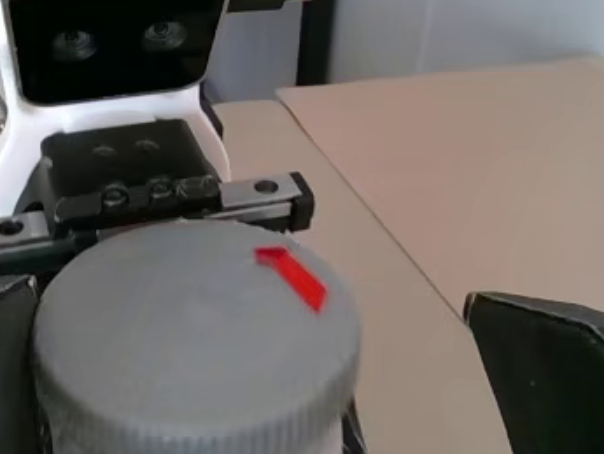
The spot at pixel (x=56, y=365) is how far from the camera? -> 88 mm
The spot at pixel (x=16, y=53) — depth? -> 124 mm
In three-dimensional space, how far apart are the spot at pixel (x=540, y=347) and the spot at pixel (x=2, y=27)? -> 104 mm
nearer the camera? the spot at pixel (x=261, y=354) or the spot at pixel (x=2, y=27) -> The spot at pixel (x=261, y=354)
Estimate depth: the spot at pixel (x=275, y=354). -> 90 mm
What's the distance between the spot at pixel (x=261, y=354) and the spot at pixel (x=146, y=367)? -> 15 mm
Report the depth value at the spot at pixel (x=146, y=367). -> 87 mm
